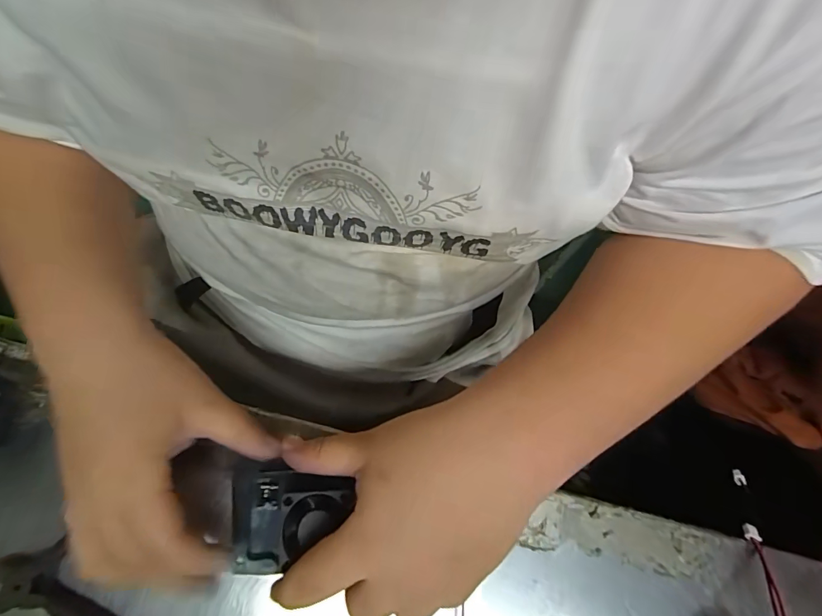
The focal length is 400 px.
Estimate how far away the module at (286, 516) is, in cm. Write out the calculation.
Endpoints: (231, 504), (355, 504)
Physical size ≈ 7.1 cm
Size in pixels = 355 − 231 = 124 px
Distance = focal length × physical size / size in pixels = 400 × 7.1 / 124 = 22.9 cm
